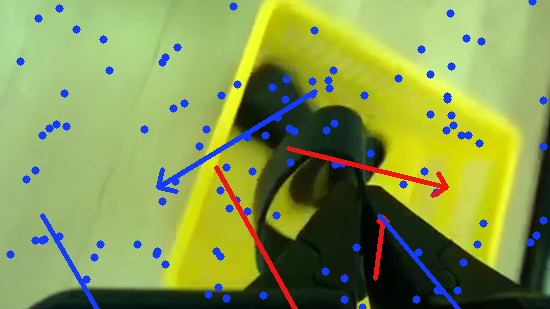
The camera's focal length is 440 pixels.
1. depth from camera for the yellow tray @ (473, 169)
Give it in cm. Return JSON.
{"result_cm": 24.5}
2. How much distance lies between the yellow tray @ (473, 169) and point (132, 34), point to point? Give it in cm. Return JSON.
{"result_cm": 19.6}
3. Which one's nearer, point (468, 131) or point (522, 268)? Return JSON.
{"result": "point (468, 131)"}
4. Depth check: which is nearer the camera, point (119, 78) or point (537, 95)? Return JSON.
{"result": "point (119, 78)"}
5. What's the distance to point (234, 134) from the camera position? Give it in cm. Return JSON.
{"result_cm": 23.1}
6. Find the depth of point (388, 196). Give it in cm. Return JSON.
{"result_cm": 9.8}
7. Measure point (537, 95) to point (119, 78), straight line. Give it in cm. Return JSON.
{"result_cm": 33.1}
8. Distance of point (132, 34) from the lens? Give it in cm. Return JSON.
{"result_cm": 21.6}
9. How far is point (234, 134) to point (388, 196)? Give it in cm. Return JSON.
{"result_cm": 14.3}
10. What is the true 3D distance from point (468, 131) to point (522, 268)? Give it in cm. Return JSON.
{"result_cm": 17.8}
